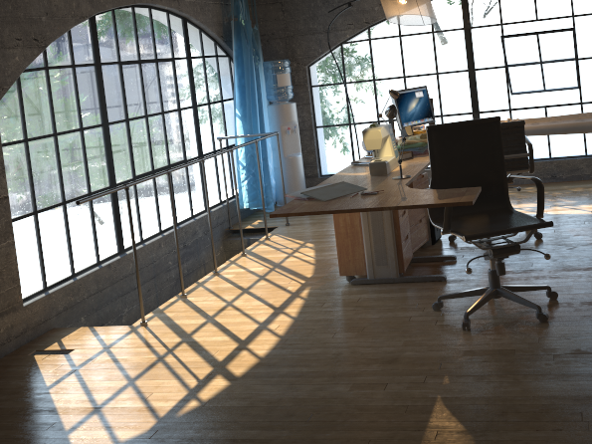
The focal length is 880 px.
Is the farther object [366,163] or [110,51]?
[110,51]

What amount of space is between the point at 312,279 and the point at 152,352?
1.43 metres

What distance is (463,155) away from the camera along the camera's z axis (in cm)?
479

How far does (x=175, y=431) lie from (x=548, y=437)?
1.49 metres

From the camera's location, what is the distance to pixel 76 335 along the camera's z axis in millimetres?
5300

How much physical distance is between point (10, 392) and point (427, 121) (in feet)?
12.7

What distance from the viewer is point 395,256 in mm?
5504

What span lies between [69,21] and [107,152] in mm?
996

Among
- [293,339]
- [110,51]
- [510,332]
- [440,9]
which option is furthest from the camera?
[110,51]

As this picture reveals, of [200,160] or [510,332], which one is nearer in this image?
[510,332]

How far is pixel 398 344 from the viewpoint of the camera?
174 inches

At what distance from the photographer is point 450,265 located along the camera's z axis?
5.80 m

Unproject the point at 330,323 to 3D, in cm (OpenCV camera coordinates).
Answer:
(19, 54, 491)

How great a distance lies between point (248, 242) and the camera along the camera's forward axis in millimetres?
7944

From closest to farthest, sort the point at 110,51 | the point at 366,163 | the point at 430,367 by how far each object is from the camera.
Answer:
the point at 430,367
the point at 366,163
the point at 110,51

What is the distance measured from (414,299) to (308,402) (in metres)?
1.48

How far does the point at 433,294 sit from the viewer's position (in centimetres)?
520

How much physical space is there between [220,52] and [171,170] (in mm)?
23871

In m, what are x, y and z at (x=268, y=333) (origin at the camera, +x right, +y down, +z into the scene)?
(-0.15, 0.59, 4.86)

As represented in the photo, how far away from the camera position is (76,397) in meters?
4.29

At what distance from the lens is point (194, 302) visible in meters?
5.71

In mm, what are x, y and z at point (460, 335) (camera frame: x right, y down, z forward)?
(816, 560, 4422)

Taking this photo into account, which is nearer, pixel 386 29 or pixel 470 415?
pixel 470 415
